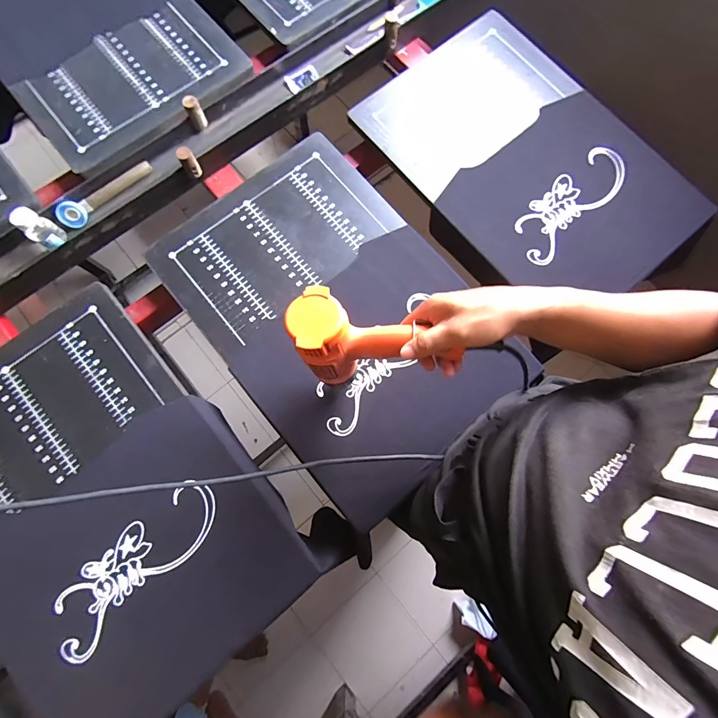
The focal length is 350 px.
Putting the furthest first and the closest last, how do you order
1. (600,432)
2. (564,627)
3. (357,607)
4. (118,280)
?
1. (118,280)
2. (357,607)
3. (600,432)
4. (564,627)

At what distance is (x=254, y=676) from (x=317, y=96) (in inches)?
69.78

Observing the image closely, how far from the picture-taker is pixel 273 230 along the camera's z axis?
62.8cm

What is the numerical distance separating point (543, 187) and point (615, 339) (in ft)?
1.49

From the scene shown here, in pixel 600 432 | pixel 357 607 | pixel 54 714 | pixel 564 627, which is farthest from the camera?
pixel 357 607

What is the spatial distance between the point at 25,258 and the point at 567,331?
2.780 feet

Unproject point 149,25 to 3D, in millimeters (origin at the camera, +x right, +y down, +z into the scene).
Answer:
(-432, -689, 726)

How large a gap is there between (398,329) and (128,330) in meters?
0.48

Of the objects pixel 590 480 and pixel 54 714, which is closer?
pixel 590 480

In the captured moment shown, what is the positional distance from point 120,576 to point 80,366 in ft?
1.07

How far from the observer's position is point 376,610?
134.7 cm

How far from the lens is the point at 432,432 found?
563 mm

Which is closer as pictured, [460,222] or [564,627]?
[564,627]

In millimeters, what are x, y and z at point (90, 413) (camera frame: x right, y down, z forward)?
(-424, 86, 556)

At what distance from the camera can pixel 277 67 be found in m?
0.69

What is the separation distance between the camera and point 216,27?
2.348ft

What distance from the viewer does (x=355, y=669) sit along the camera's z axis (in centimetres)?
129.1

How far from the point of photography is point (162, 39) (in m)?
0.72

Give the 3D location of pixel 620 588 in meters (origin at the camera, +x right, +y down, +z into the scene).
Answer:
(0.143, 0.126, 0.192)

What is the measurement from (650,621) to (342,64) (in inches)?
35.98

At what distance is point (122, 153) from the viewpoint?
0.66 m

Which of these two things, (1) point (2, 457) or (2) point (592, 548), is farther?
(1) point (2, 457)

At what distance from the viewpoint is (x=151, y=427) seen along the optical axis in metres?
0.55
